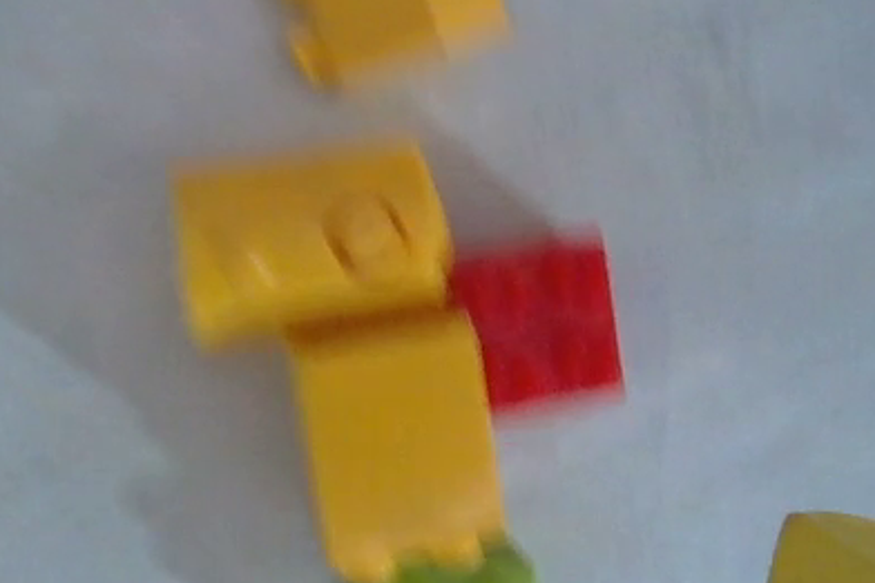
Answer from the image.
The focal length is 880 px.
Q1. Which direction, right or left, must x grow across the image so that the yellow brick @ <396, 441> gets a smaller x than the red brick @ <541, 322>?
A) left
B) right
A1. B

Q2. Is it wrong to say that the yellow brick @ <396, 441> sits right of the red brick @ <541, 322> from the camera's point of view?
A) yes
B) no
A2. A

